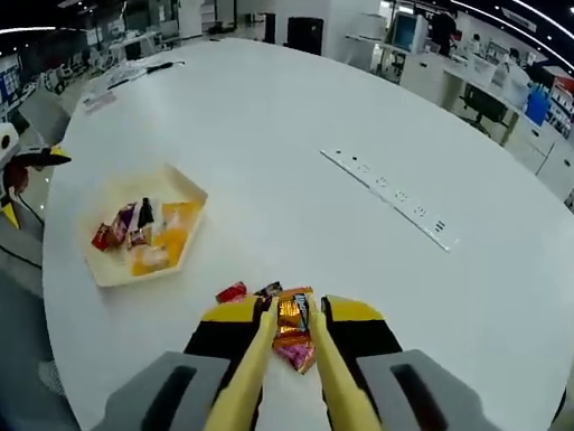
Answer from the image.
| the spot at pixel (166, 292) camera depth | 252 millimetres. |
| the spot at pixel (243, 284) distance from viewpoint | 262 millimetres. |
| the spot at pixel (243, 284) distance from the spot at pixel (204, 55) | 1276 millimetres. |
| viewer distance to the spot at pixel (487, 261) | 279 millimetres. |
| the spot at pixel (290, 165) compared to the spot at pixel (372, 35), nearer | The spot at pixel (290, 165). |
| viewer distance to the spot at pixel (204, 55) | 1018 millimetres. |
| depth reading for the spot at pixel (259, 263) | 287 millimetres. |
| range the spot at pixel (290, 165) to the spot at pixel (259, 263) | 196 millimetres. |
